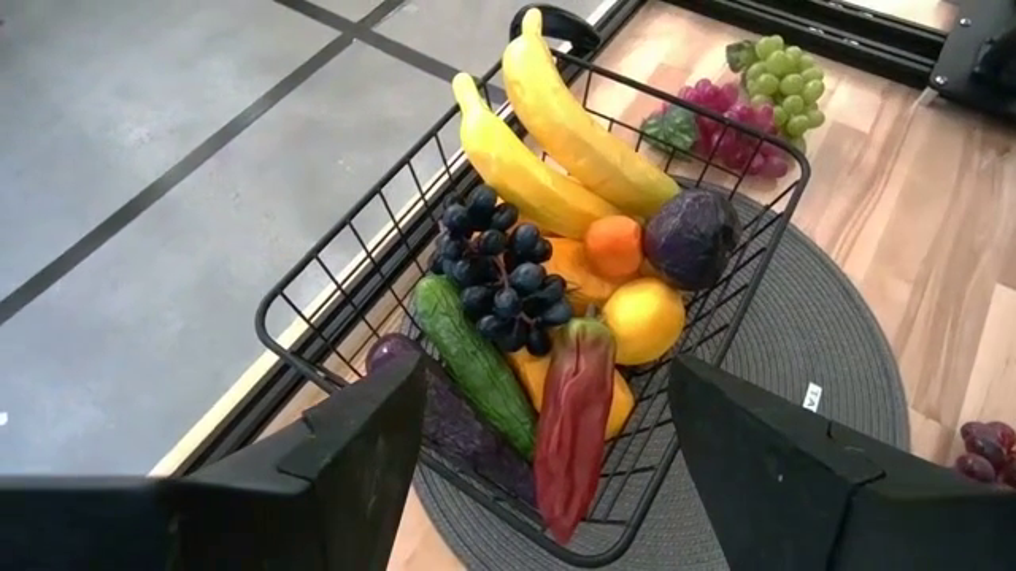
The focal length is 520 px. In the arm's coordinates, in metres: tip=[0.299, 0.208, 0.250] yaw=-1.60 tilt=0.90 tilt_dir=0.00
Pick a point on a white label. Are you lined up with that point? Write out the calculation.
White label: pixel (813, 394)
Going straight down, the gripper lands at: (546, 517)
Error right in the image: about 0.195 m
Error up in the image: about 0.085 m
Image right, in the arm's axes = (cos(yaw), sin(yaw)) = (cos(-1.60), sin(-1.60)) = (-0.029, -1.000)
Image up, in the arm's axes = (-sin(yaw), cos(yaw)) = (1.000, -0.029)
Move = error right * image right + error up * image up = 0.195 * (-0.029, -1.000) + 0.085 * (1.000, -0.029) = (0.079, -0.197) m
Goal = tip + move = (0.299, 0.208) + (0.079, -0.197) = (0.378, 0.011) m
Distance to move = sqrt(0.079^2 + (-0.197)^2) = 0.212 m
Lined up (within 0.02 m)? 0.212 >= 0.02, so no
